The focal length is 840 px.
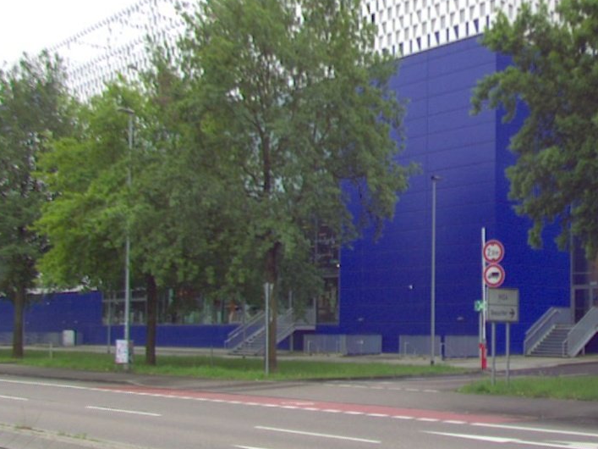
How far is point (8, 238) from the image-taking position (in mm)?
50422

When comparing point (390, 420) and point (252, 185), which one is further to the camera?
point (252, 185)

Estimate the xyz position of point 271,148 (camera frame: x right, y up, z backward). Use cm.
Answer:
(-97, 291, -3505)

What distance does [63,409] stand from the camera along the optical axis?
18.7m

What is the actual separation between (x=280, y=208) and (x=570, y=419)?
765 inches

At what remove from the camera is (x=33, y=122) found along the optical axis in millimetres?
54445

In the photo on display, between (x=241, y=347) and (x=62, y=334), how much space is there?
29.6 m

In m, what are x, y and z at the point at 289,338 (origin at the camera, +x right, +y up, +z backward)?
(-0.49, -7.08, -54.35)

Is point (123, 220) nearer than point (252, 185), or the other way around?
point (123, 220)

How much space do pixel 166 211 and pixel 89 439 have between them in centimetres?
2459

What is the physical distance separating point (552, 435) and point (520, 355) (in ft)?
105

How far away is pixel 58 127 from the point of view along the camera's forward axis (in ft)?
180

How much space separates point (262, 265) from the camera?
35.9m

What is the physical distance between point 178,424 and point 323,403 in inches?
265

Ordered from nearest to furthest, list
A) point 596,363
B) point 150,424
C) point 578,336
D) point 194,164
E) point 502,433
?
point 502,433
point 150,424
point 194,164
point 596,363
point 578,336

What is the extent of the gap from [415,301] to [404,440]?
3536 cm

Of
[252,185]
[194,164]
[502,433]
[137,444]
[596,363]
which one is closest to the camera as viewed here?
[137,444]

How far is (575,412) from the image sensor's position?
16.4m

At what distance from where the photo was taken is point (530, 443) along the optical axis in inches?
457

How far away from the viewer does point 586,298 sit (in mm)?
47930

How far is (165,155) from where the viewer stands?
120 feet

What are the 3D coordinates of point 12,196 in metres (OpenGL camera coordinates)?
(-15.61, 1.34, -51.13)

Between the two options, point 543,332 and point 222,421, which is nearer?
point 222,421
